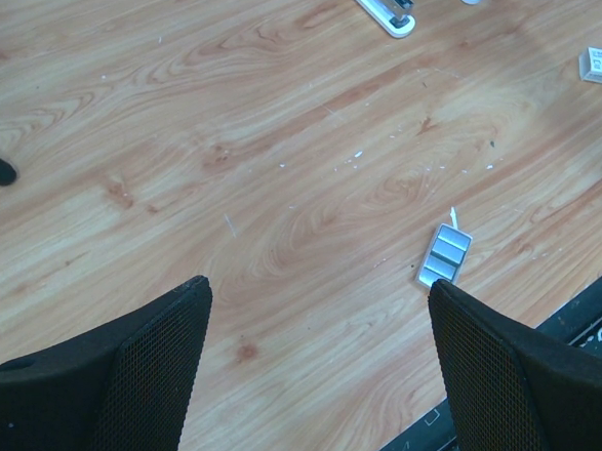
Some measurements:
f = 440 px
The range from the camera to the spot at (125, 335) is 9 cm.
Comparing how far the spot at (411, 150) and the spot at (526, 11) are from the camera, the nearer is the spot at (411, 150).
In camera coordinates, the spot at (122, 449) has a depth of 9 cm.
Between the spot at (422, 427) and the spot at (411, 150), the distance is 24 cm.
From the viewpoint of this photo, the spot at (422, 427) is 34 cm away.
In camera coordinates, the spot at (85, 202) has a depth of 37 cm.
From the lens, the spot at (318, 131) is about 41 cm away.
